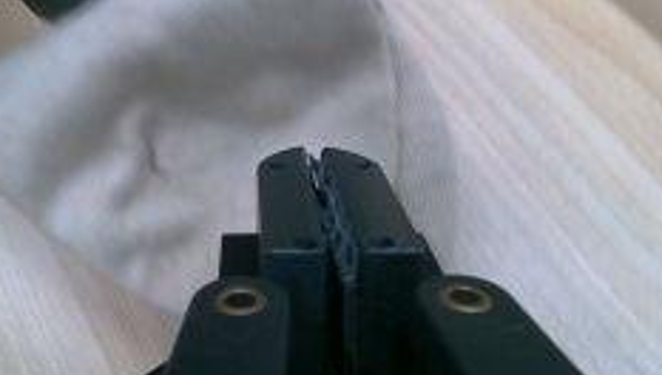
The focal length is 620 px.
- camera-to-point x=225, y=4 distance (centimeters): 10.0
- farther from lens, point x=356, y=223 or point x=112, y=169: point x=112, y=169
- camera range to point x=316, y=123 (centimeters): 12.0
- camera range to point x=620, y=333 (centimeters): 14.3
